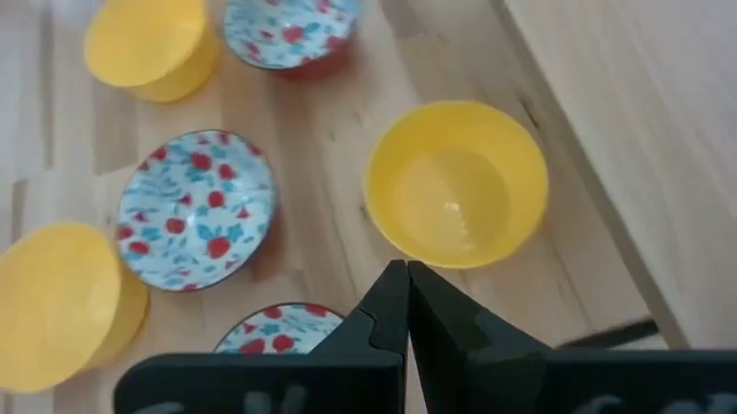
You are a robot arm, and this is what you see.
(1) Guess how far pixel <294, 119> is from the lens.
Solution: Somewhere near 336 mm.
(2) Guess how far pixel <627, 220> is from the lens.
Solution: Somewhere near 129 mm.
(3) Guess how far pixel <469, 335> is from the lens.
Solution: Somewhere near 63 mm.
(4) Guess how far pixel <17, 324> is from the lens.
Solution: Somewhere near 291 mm.
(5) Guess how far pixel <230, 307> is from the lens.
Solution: Somewhere near 293 mm.
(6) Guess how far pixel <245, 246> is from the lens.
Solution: Somewhere near 290 mm.
